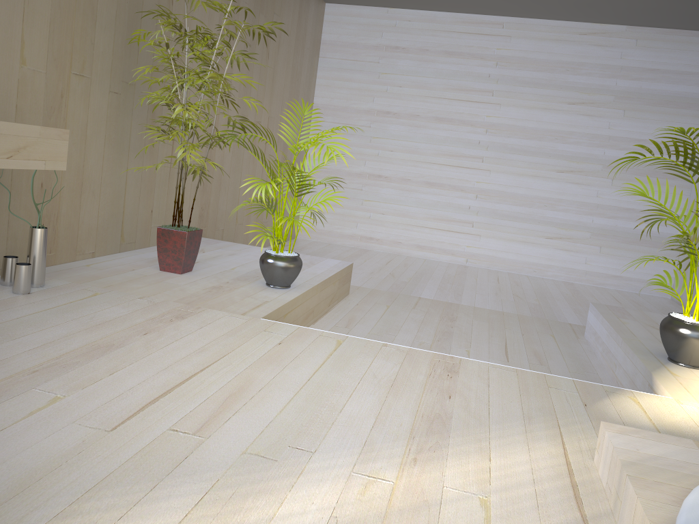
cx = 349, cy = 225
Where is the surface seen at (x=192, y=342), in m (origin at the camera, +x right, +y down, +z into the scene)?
(-0.63, 0.47, 2.42)

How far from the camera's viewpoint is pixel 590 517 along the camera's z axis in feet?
4.91

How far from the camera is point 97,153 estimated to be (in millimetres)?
3663

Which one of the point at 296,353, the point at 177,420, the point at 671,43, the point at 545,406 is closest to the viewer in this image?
the point at 177,420

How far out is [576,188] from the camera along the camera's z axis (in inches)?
281

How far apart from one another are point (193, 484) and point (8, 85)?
236cm

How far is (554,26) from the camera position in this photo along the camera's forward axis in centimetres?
706

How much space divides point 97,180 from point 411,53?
15.7 ft

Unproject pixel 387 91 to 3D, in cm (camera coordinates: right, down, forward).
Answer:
(47, -167, 754)

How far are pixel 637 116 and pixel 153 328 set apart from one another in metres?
6.26

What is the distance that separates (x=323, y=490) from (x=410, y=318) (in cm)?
299

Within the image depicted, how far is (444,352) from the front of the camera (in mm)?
3657

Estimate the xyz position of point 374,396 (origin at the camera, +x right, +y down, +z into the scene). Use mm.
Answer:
(87, 593, 2104)

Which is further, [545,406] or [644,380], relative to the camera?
[644,380]

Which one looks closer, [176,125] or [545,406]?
[545,406]

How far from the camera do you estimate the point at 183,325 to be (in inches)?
104

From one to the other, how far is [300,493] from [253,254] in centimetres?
330

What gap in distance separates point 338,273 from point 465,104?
3743 millimetres

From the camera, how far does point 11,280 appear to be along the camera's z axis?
9.46ft

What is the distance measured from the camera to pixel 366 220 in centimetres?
772

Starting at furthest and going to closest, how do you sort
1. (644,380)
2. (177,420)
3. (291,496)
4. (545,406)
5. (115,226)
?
(115,226), (644,380), (545,406), (177,420), (291,496)

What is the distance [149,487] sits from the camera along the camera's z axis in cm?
138

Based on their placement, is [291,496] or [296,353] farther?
[296,353]
